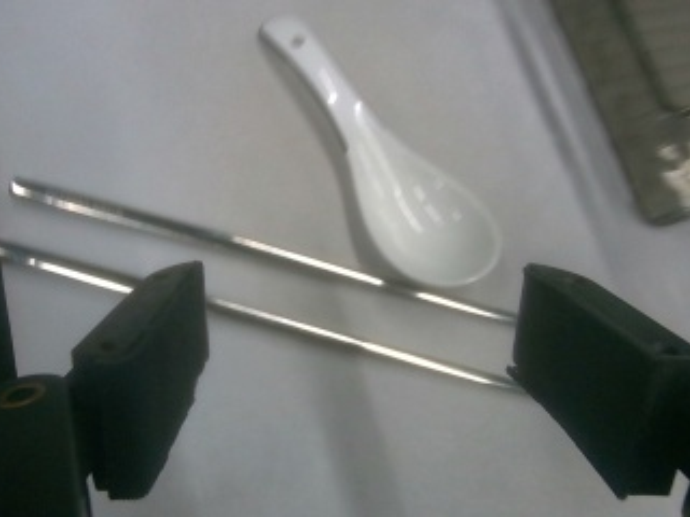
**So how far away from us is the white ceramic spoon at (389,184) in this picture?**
Looks like 19 cm.

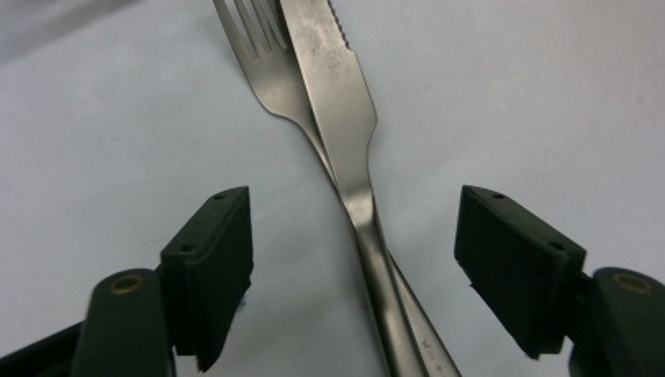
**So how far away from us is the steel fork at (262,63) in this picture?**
Looks like 13 cm.

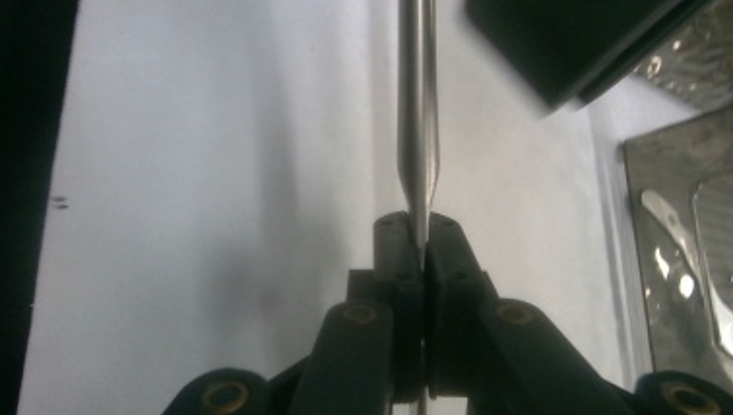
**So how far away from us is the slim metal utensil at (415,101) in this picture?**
Looks like 9 cm.

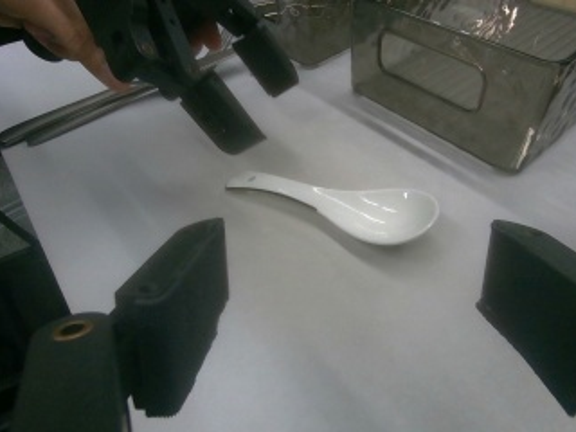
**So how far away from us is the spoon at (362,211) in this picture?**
Looks like 23 cm.

